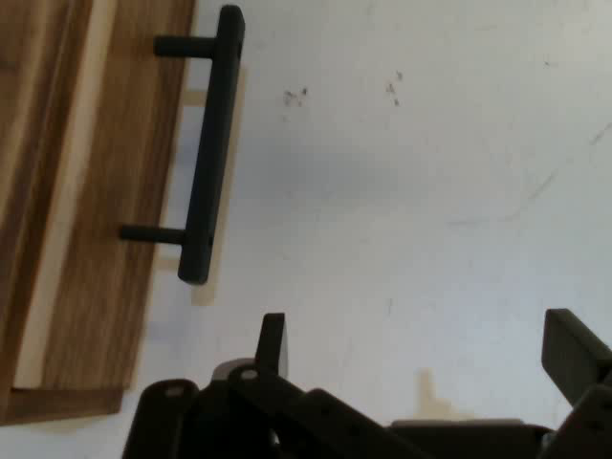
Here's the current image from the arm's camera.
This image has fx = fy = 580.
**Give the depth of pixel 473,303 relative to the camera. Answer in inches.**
Somewhere near 14.9 in.

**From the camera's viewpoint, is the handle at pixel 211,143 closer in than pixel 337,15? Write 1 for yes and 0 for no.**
1

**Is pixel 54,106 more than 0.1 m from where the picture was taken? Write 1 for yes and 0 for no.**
1

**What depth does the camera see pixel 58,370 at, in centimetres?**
Roughly 30.6 cm from the viewpoint.

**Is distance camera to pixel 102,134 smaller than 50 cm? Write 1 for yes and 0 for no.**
1

